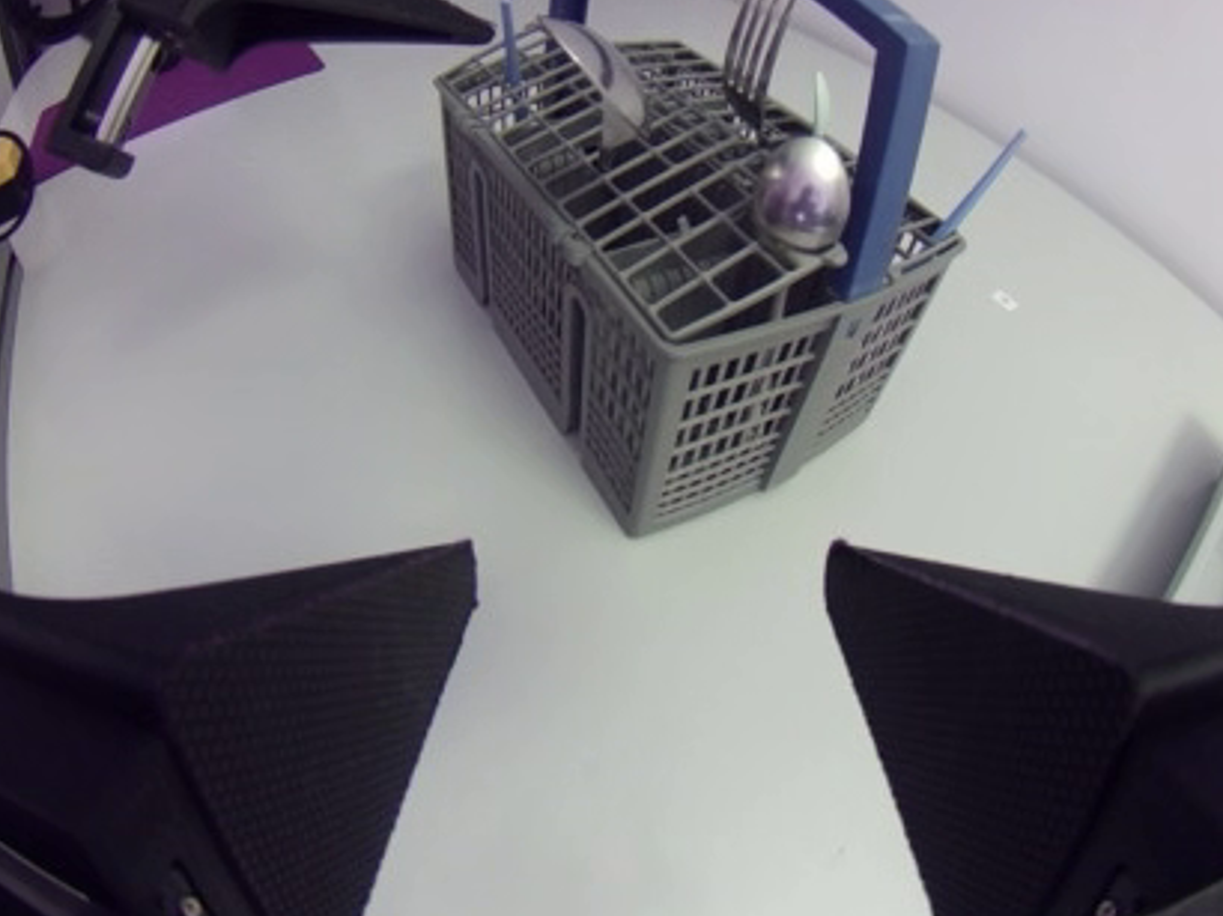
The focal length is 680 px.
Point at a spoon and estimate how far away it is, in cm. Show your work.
Location: (803, 180)
Endpoints: (802, 135), (802, 255)
Apparent span = 255 - 135 = 120 px
Physical span ≈ 3.5 cm
Depth = focal length · physical span / apparent span = 680 · 3.5 / 120 = 19.8 cm
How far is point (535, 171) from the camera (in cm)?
24.6
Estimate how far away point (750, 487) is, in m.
0.295
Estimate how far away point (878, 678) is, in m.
0.086
